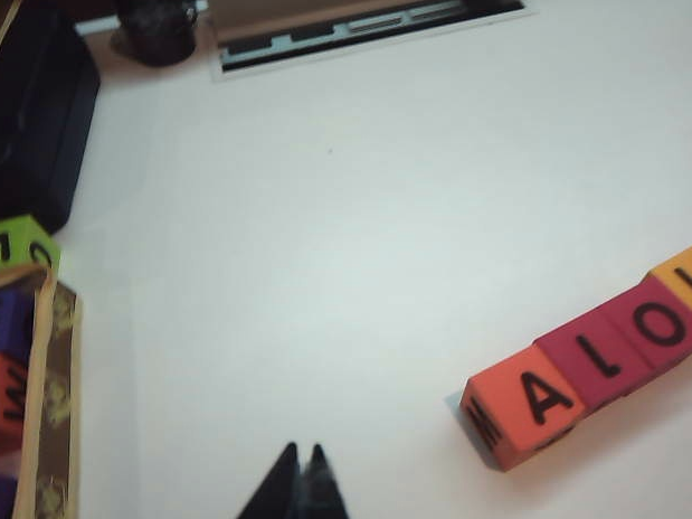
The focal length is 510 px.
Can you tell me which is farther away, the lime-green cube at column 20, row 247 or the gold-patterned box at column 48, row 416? the lime-green cube
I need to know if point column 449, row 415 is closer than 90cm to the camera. yes
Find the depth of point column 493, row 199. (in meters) 0.462m
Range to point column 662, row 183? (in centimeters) 45.8cm
